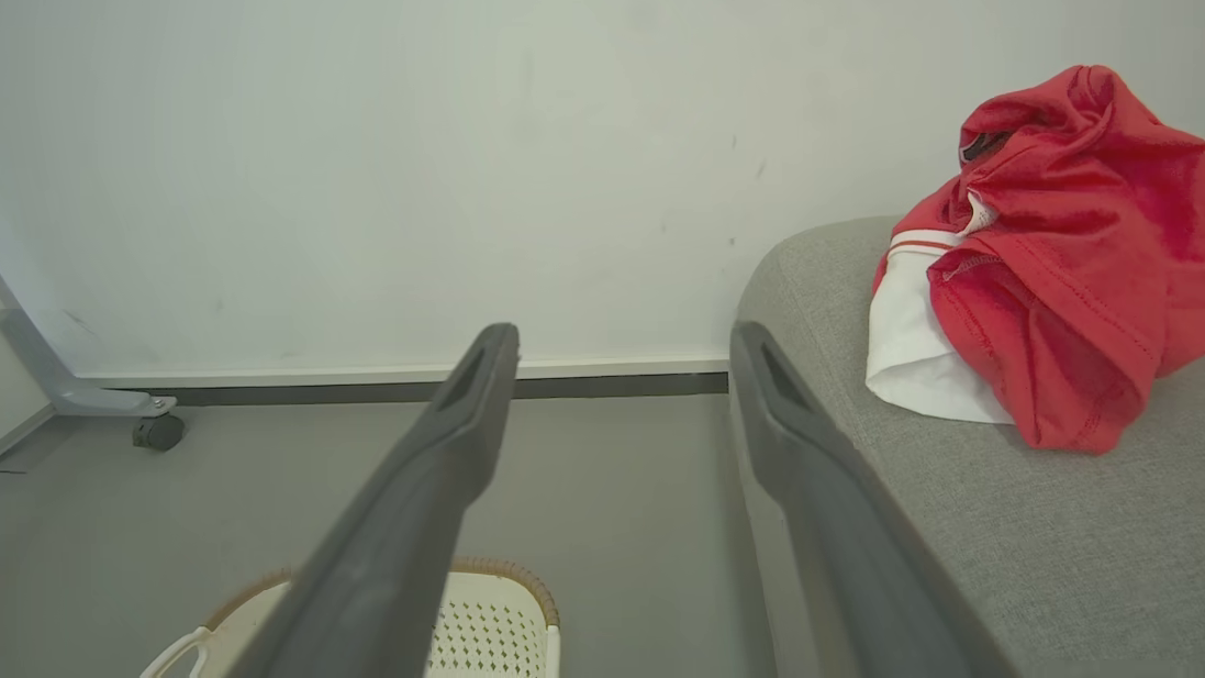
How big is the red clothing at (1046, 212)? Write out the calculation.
Actual size ≈ 17.1 cm
Edge pixels: (966, 121), (1181, 366)
Apparent size = √((1181 − 966)² + (366 − 121)²) = 326 px
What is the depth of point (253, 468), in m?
0.75
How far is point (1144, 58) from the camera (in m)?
0.54
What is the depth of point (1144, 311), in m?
0.23
